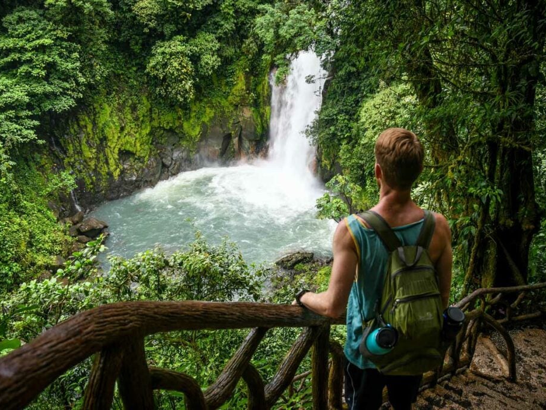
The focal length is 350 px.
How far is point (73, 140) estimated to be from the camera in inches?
545

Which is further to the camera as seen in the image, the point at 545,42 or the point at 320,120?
the point at 320,120

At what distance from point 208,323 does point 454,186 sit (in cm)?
407

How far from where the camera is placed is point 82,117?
14.0m

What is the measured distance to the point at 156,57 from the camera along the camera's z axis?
47.9 ft

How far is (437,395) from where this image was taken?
2739 millimetres

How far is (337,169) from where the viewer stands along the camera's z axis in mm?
13965

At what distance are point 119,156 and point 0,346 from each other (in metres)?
15.6

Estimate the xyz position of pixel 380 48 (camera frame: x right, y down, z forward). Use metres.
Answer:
(1.31, -1.90, 4.24)

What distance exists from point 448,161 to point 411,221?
125 inches

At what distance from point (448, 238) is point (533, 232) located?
385 cm

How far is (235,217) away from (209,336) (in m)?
9.89

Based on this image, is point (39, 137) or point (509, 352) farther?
point (39, 137)

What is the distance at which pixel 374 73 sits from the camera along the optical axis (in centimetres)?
449

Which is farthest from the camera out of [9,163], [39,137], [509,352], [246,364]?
[39,137]

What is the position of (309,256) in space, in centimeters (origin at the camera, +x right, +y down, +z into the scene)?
(113, 159, 1078)

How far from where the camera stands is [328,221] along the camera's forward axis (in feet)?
43.5

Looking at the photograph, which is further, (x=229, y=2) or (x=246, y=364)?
(x=229, y=2)

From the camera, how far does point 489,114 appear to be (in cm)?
324

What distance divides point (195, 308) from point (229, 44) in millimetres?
16888

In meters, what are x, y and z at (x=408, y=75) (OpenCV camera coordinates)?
(1.78, -1.70, 4.58)

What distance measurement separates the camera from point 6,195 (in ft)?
34.3

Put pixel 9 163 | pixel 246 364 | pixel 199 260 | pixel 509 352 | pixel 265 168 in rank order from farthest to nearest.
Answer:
pixel 265 168
pixel 9 163
pixel 199 260
pixel 509 352
pixel 246 364
